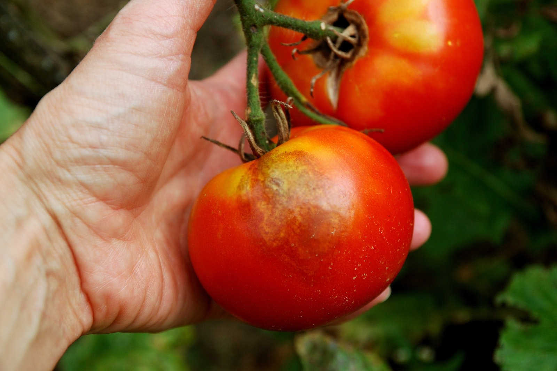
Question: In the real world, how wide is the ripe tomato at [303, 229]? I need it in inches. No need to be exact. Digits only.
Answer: 3

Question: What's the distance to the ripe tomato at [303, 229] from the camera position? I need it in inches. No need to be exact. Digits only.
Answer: 10

